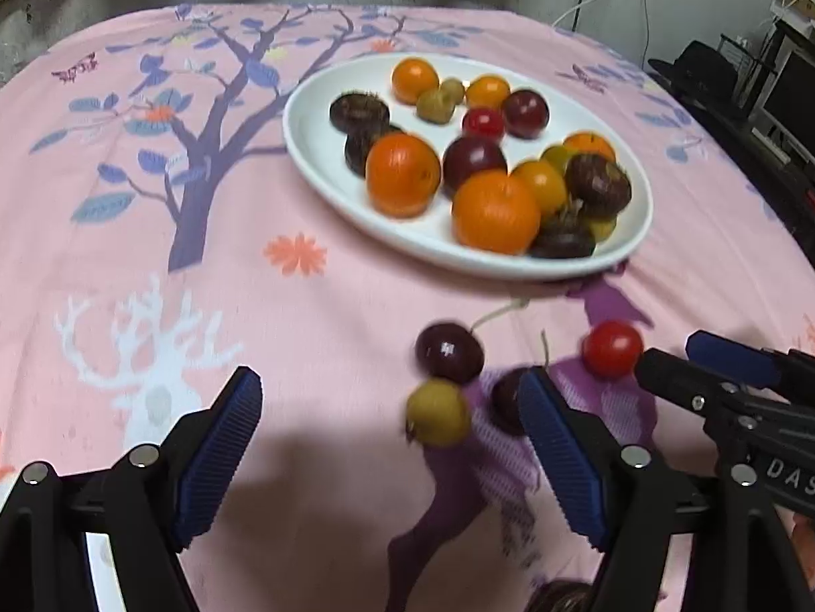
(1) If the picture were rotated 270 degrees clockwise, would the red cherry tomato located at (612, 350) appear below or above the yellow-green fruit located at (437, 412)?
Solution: above
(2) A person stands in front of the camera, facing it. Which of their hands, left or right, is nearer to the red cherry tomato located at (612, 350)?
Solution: left
